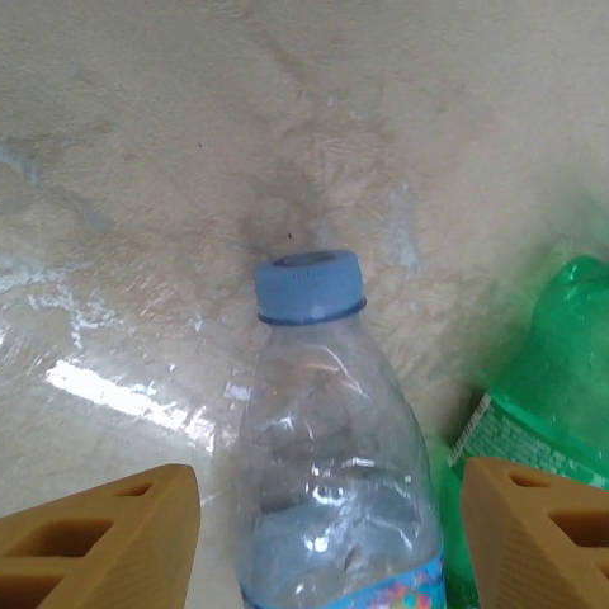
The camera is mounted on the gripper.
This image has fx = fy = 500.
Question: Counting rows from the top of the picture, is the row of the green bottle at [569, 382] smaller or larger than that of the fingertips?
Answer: smaller

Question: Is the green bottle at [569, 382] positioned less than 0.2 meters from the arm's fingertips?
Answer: yes

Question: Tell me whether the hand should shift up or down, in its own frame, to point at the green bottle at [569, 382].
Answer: down

